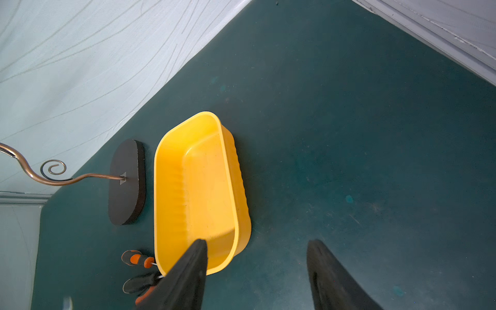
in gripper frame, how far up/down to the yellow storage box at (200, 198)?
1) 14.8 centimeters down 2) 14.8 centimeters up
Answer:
1
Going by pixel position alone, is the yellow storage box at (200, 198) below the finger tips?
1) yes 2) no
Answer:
2
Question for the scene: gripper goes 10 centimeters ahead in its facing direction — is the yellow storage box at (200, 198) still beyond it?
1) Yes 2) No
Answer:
1
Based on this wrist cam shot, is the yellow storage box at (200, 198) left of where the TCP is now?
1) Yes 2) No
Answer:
1
